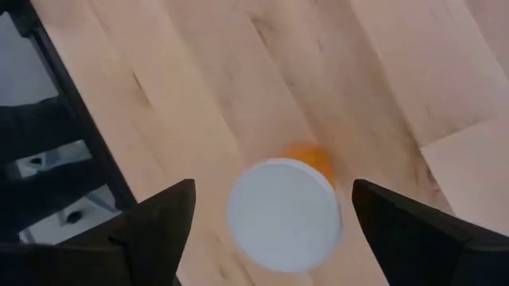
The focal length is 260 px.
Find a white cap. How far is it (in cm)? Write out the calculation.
Position in the image: (285, 222)
Endpoints: (266, 162), (303, 271)
Apparent size = sqrt((303 - 266)^2 + (271 - 162)^2) = 115 px
Real size: about 4.4 cm
Distance from the camera = focal length * real size / apparent size = 260 * 4.4 / 115 = 9.9 cm
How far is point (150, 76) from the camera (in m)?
0.18
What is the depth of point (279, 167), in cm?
9.5
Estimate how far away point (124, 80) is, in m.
0.19
